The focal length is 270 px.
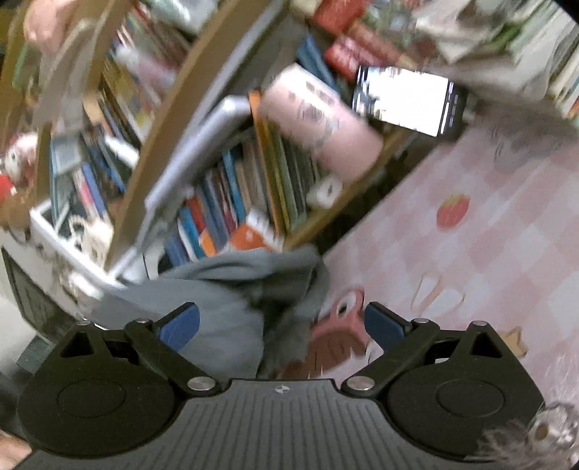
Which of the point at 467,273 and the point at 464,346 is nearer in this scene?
the point at 464,346

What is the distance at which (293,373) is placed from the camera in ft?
0.857

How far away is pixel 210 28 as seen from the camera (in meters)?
0.259

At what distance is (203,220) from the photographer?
1.677 ft

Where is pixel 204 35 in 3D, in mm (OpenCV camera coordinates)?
(-97, -266, 265)

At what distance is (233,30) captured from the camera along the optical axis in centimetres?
29.7

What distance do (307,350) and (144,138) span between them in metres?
0.444

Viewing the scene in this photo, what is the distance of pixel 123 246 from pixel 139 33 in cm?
46.5

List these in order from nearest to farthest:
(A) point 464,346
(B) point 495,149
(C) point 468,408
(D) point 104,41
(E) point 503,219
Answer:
(C) point 468,408, (A) point 464,346, (E) point 503,219, (B) point 495,149, (D) point 104,41

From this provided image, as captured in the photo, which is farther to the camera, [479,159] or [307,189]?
[307,189]

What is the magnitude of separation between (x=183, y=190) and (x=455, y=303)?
0.413m

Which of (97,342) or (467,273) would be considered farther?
(467,273)

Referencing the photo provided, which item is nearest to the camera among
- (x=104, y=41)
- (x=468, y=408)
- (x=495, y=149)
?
(x=468, y=408)

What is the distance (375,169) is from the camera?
327 millimetres

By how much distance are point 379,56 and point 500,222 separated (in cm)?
34.3

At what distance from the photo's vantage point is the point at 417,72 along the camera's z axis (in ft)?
0.825

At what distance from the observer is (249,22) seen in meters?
0.311

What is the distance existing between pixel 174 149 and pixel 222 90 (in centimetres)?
14.4

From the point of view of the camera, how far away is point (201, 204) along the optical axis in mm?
493

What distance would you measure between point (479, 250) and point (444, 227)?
0.051 metres

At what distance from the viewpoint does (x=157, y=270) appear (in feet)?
1.805

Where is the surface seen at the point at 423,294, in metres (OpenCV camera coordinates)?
(0.108, 0.041, 0.181)

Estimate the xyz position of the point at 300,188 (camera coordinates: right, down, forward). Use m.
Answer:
(0.034, -0.083, 0.431)
